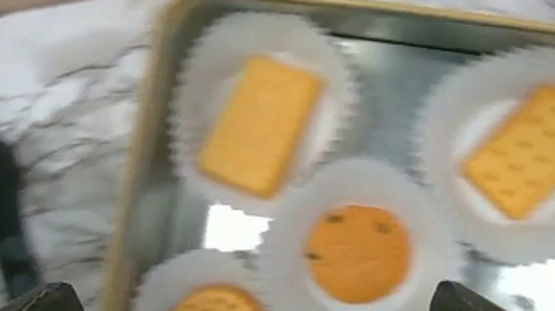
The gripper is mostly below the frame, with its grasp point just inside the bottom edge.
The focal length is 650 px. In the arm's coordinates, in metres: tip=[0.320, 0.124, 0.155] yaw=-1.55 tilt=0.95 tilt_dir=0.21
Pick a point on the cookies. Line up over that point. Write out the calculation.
Cookies: at (360, 252)
Spot straight below the gripper: (344, 277)
Error right in the image ≈ 0.006 m
Error up in the image ≈ 0.010 m
Image right, in the arm's axes = (cos(yaw), sin(yaw)) = (cos(-1.55), sin(-1.55)) = (0.021, -1.000)
Image up, in the arm's axes = (-sin(yaw), cos(yaw)) = (1.000, 0.021)
Move = error right · image right + error up · image up = 0.006 · (0.021, -1.000) + 0.010 · (1.000, 0.021) = (0.010, -0.006) m
Target = tip + move = (0.320, 0.124) + (0.010, -0.006) = (0.330, 0.118) m
Length of the move = √(0.010² + (-0.006)²) = 0.012 m
Already lined up (within 0.02 m)? 0.012 < 0.02, so yes
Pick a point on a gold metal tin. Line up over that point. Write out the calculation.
Gold metal tin: at (400, 20)
Spot straight below the gripper: (344, 277)
Error right in the image ≈ 0.028 m
Error up in the image ≈ 0.097 m
Image right, in the arm's axes = (cos(yaw), sin(yaw)) = (cos(-1.55), sin(-1.55)) = (0.021, -1.000)
Image up, in the arm's axes = (-sin(yaw), cos(yaw)) = (1.000, 0.021)
Move = error right · image right + error up · image up = 0.028 · (0.021, -1.000) + 0.097 · (1.000, 0.021) = (0.098, -0.026) m
Target = tip + move = (0.320, 0.124) + (0.098, -0.026) = (0.418, 0.098) m
Length of the move = √(0.098² + (-0.026)²) = 0.101 m
Already lined up (within 0.02 m)? 0.101 ≥ 0.02, so no
